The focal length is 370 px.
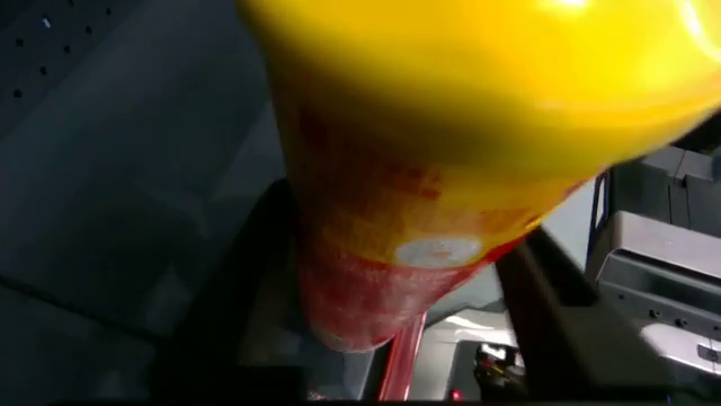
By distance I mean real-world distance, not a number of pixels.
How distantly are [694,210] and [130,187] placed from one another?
1.900ft

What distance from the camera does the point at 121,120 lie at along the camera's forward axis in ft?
0.919

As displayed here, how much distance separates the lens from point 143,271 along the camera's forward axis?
232 mm

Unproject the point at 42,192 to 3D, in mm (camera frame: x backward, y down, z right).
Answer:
(-248, -12, -210)

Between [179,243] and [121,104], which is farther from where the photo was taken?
[121,104]

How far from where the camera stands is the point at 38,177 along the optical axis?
252 millimetres

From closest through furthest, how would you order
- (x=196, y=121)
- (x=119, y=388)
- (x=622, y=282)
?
(x=119, y=388)
(x=196, y=121)
(x=622, y=282)

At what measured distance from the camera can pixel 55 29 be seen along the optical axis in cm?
27.6

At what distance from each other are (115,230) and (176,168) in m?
0.057

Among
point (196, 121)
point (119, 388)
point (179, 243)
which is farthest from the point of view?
point (196, 121)

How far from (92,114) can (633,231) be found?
527 mm

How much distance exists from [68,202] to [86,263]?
0.156 ft

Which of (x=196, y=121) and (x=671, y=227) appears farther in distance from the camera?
(x=671, y=227)

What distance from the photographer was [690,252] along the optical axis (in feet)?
1.308

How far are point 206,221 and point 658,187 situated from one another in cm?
50.3

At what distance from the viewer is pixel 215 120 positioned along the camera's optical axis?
0.288 m

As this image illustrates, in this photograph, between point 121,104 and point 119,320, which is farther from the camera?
point 121,104

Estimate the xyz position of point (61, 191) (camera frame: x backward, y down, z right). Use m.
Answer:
(-0.249, -0.013, -0.199)

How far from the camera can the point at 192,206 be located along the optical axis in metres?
0.254

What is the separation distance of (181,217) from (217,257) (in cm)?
4.0

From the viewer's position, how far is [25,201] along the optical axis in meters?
0.243

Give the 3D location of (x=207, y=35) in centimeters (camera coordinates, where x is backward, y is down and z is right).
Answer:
(-33.1, -15.6, -13.4)

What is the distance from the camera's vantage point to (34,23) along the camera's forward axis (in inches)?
10.31
